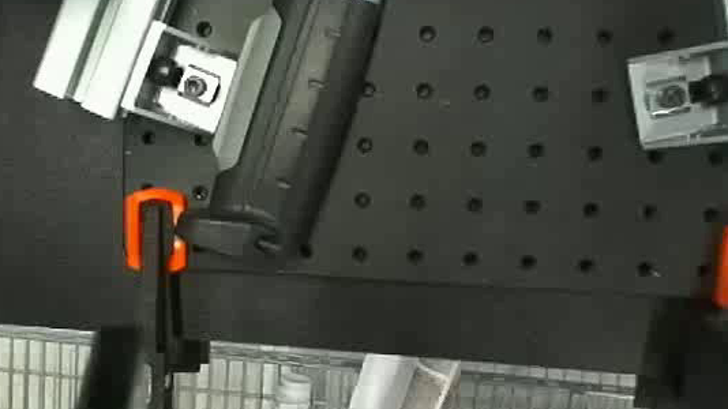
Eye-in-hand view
Prompt: The surface at (652, 291) is how far from the camera?
Response: 46.4 cm

Prompt: Which sits further from the lens, the surface at (77, 341) or the surface at (213, 124)?
Response: the surface at (77, 341)

Prompt: the depth at the surface at (251, 364)?
Response: 116.2 cm

Prompt: Let me know the depth of the surface at (214, 270).
Response: 47.4 cm

Prompt: quick q: the surface at (581, 90) under 60 cm from the cam? Answer yes or no.
Response: yes

Prompt: At what distance from the camera does the surface at (357, 41) appear?
Response: 44.1 cm

